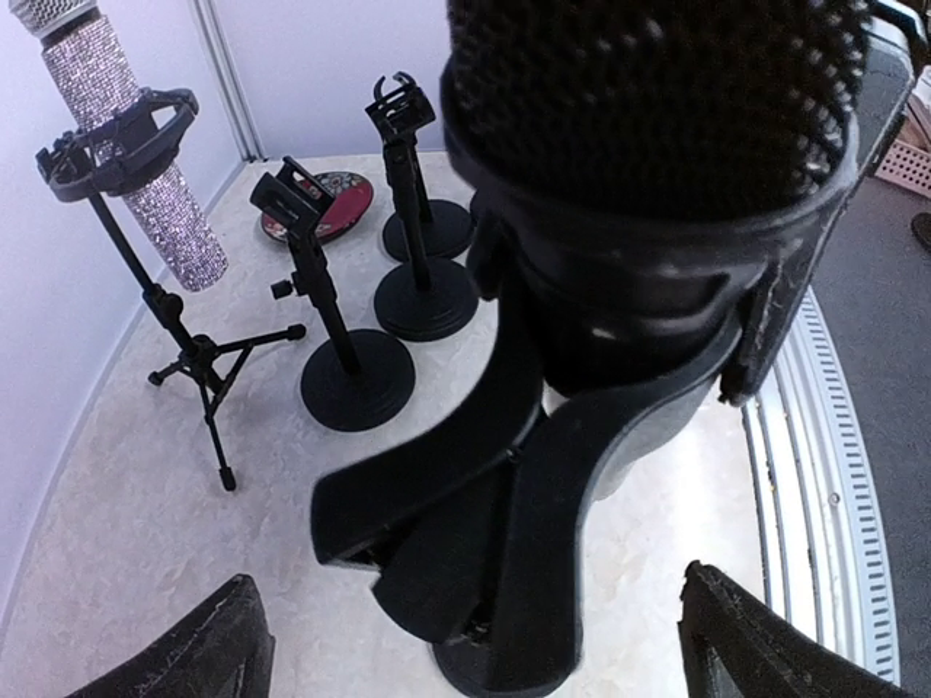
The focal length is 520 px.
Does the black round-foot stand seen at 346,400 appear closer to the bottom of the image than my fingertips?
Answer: no
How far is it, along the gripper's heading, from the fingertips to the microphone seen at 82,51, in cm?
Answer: 15.9
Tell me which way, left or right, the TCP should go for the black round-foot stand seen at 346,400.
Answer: left
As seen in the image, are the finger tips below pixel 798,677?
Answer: no
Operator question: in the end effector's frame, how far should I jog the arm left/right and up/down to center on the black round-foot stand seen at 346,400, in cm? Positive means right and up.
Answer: -11.0, -15.9
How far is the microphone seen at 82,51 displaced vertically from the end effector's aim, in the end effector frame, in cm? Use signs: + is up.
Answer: 14.4
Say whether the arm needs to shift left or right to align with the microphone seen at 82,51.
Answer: left
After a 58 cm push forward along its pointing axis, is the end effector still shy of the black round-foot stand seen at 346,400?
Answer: no
